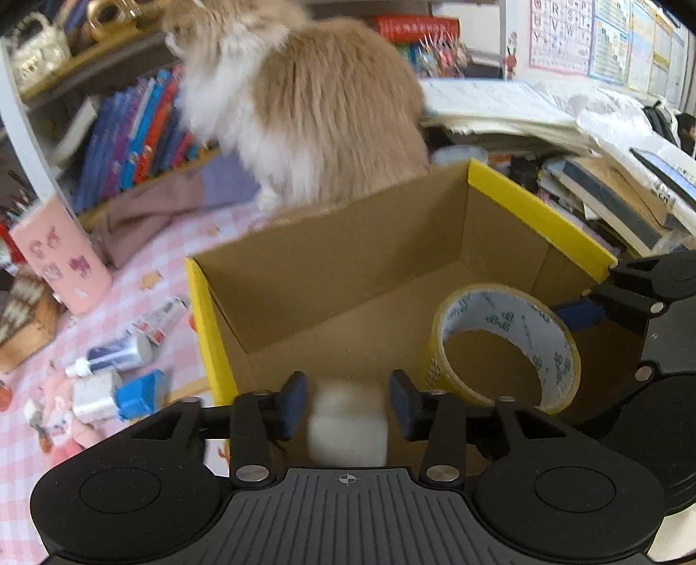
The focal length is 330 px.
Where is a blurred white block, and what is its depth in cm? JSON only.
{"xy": [347, 424], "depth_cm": 23.5}
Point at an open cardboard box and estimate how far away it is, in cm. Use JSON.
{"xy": [540, 222], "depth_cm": 20.6}
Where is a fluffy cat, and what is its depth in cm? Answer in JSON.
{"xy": [326, 109], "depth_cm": 30.0}
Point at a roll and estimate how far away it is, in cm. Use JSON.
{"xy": [553, 343], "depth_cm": 16.7}
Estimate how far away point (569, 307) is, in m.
0.16
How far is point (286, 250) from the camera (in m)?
0.23
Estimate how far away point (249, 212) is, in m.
0.44
